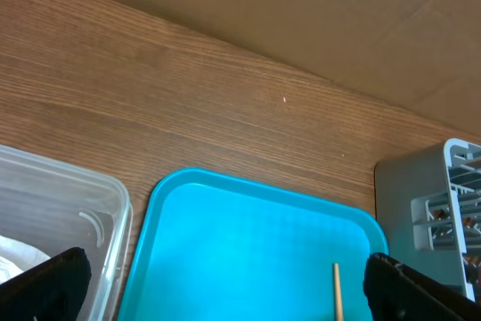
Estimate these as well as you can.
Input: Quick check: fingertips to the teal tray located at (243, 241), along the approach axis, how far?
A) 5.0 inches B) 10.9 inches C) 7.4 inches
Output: C) 7.4 inches
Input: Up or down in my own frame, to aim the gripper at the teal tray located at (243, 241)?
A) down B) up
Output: A) down
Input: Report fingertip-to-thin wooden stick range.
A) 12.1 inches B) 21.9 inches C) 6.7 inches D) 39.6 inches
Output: A) 12.1 inches
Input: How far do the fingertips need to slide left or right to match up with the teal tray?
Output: 0.7 inches right
